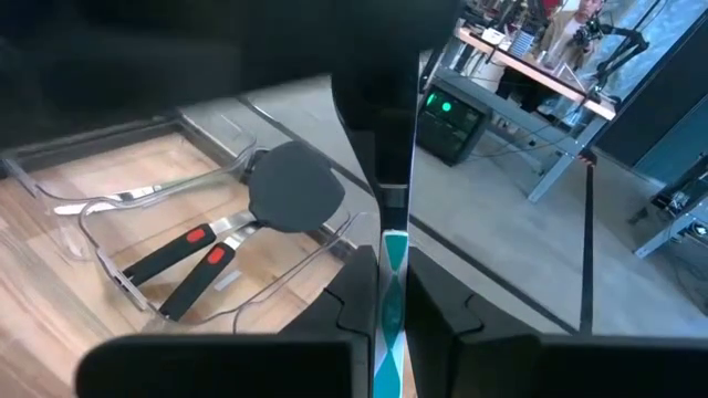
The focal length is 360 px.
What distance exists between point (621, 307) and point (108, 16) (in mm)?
2869

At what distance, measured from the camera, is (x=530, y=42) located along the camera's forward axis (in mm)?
2593

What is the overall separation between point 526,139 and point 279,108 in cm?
227.7

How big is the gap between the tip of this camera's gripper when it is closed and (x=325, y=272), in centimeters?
41.7

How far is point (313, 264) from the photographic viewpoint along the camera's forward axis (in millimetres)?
517

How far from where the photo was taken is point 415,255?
9.7cm

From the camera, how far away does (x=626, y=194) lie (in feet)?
12.43

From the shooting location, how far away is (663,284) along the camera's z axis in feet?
8.66

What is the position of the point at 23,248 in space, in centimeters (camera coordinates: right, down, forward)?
(-35.9, 5.2, 38.8)

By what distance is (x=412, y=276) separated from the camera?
0.280 ft

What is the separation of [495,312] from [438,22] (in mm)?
53

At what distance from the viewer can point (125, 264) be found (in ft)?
1.36

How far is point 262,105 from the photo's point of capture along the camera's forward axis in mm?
2603

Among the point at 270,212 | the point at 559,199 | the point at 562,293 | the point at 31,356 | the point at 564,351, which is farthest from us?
the point at 559,199

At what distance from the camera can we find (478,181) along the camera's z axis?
9.348 ft

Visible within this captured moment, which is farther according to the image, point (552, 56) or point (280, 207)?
point (552, 56)

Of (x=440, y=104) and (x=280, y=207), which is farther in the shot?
(x=440, y=104)

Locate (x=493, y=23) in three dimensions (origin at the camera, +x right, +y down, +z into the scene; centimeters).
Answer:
(104.8, -132.6, 269.1)

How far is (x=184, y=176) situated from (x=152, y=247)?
0.14 m

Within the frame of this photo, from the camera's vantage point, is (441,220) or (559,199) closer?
(441,220)

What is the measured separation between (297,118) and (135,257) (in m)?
2.32

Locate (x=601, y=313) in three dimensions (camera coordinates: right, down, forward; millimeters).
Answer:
(1472, 676, 2133)

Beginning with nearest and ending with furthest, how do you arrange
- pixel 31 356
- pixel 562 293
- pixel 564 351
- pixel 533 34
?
pixel 564 351, pixel 31 356, pixel 562 293, pixel 533 34

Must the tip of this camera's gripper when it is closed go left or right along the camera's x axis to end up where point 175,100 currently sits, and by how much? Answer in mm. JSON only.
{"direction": "left", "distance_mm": 44}

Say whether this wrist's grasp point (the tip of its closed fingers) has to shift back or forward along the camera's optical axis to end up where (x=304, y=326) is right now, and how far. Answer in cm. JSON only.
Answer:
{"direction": "back", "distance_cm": 4.8}

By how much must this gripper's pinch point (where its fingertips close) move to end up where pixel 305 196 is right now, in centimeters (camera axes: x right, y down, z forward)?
(-7.3, -2.4, 35.6)

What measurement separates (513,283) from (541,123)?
1319 mm
